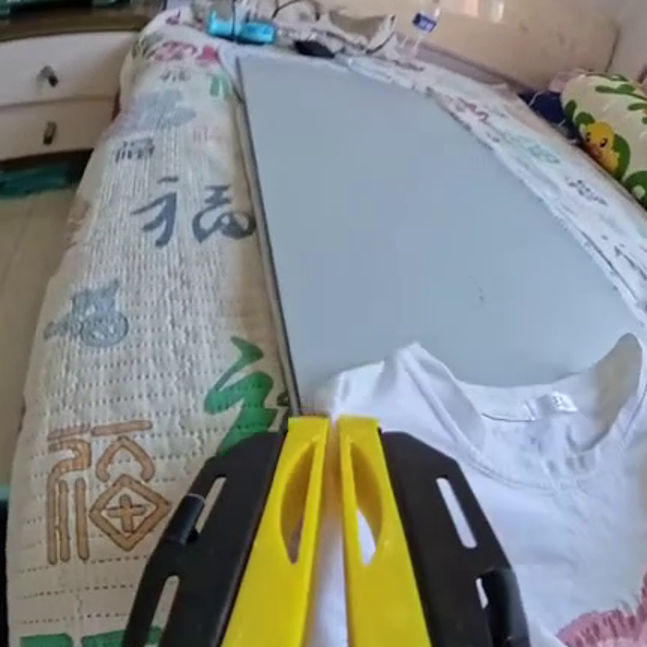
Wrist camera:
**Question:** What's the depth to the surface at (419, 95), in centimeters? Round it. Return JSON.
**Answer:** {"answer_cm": 103}

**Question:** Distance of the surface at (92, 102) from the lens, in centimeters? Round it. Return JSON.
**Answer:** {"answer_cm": 110}

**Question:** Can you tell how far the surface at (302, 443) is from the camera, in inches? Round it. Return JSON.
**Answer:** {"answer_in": 4}

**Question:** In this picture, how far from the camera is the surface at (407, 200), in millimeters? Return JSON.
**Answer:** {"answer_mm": 510}

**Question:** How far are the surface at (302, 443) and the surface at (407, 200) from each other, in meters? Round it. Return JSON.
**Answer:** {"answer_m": 0.46}

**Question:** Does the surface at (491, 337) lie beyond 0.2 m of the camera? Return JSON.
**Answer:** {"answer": true}

